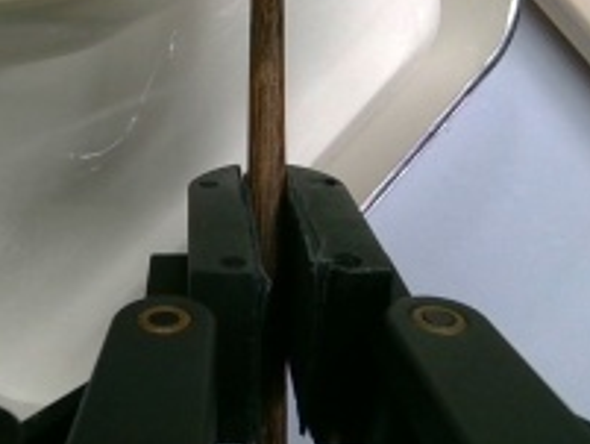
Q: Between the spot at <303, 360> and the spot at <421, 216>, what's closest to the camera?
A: the spot at <303, 360>
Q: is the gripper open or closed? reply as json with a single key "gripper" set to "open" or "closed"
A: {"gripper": "closed"}
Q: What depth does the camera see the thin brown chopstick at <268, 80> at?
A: about 0.098 m
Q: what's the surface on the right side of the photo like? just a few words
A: plain, pale bluish-grey surface
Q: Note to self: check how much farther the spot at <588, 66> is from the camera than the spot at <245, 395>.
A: about 0.086 m
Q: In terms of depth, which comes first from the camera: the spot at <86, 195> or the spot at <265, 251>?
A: the spot at <265, 251>
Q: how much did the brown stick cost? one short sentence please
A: i can't tell what it cost from a photo.
